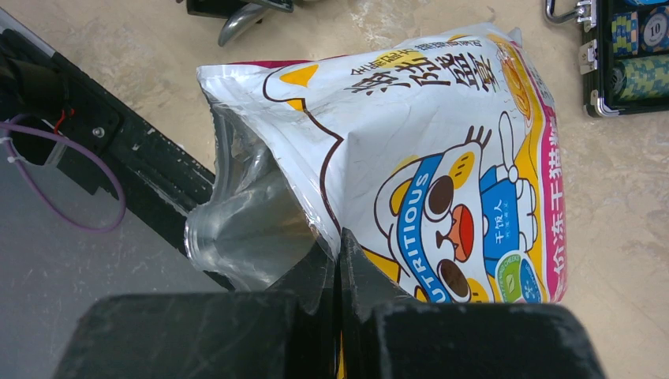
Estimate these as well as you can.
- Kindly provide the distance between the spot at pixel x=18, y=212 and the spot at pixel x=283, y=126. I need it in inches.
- 22 inches.
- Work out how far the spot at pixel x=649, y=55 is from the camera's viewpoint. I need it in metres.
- 0.33 metres.
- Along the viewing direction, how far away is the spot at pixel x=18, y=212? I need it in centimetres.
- 48 centimetres.
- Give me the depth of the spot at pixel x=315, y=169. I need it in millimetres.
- 118 millimetres.
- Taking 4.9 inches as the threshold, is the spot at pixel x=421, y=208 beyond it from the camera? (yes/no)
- Yes.
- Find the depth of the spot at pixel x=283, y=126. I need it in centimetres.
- 13 centimetres.
